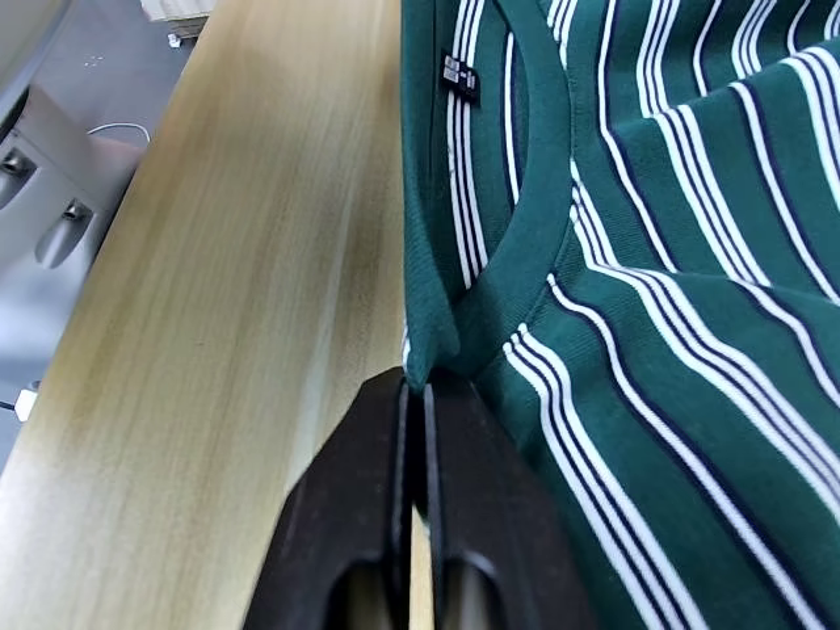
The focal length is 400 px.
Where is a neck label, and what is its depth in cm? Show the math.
Pixel: (461, 72)
Opposite edges: (441, 65), (478, 90)
Apparent span = √((478 - 441)² + (90 - 65)²) = 45 px
Real span ≈ 1.6 cm
Depth = focal length · real span / apparent span = 400 · 1.6 / 45 = 14.2 cm
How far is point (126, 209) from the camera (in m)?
0.168
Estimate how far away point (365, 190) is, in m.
0.161
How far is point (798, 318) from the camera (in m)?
0.102
